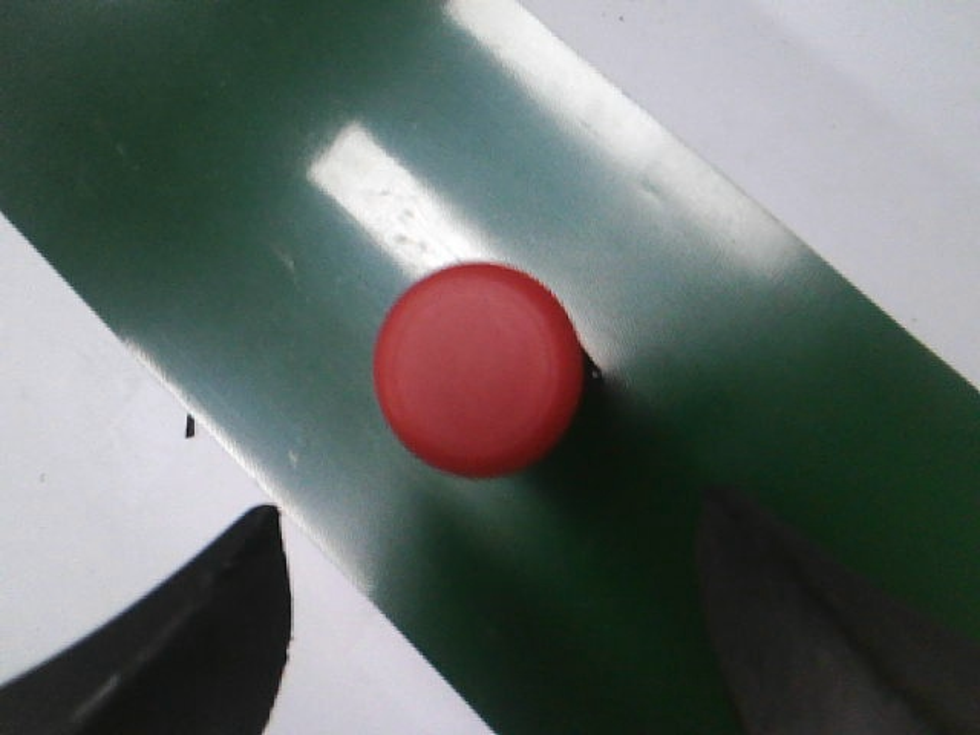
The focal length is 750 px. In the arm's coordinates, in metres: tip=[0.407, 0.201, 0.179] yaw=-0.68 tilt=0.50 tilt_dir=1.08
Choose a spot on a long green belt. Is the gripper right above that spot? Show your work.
Long green belt: at (236, 172)
Spot straight below the gripper: (534, 510)
Gap right in the picture ≈ -0.083 m
Gap up in the picture ≈ 0.098 m
Picture right, in the arm's axes = (cos(yaw), sin(yaw)) = (cos(-0.68), sin(-0.68)) = (0.778, -0.629)
Picture up, in the arm's axes = (-sin(yaw), cos(yaw)) = (0.629, 0.778)
Move = gap right × picture right + gap up × picture up = -0.083 × (0.778, -0.629) + 0.098 × (0.629, 0.778) = (-0.003, 0.128) m
Goal = tip + move = (0.407, 0.201) + (-0.003, 0.128) = (0.404, 0.329) m
Length of the move = √((-0.003)² + 0.128²) = 0.128 m
Lined up (within 0.02 m)? 0.128 ≥ 0.02, so no
